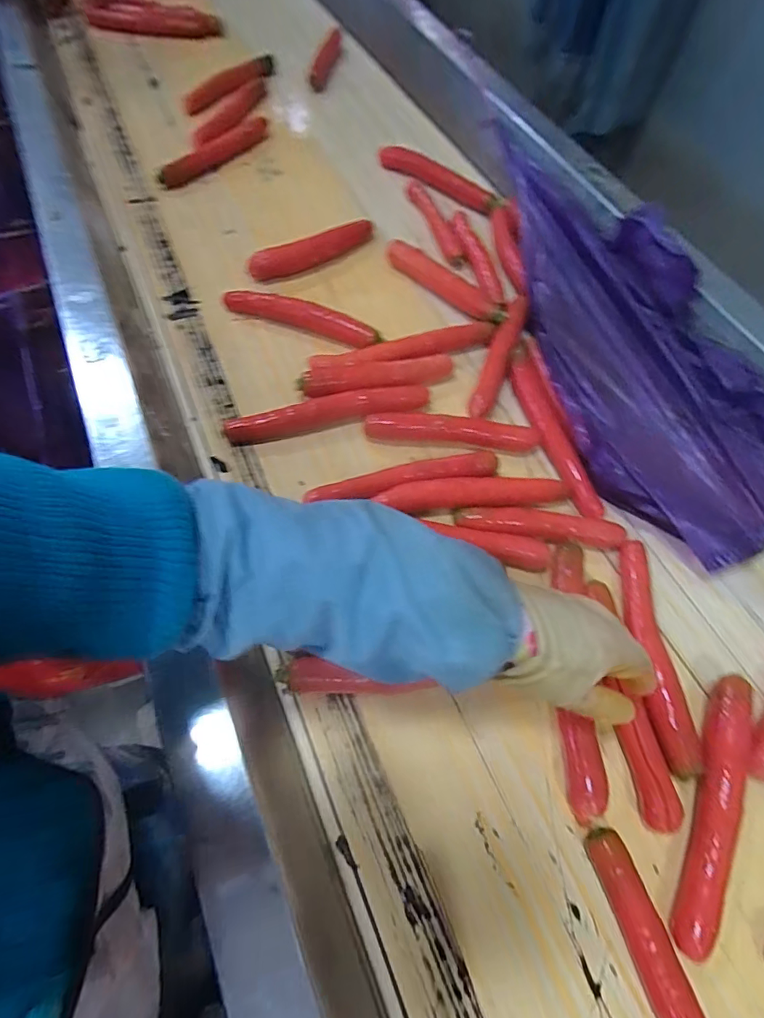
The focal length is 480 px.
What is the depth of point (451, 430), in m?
0.615
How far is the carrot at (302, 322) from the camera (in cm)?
72.2
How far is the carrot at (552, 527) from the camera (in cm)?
56.6
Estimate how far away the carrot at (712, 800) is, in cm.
43.5
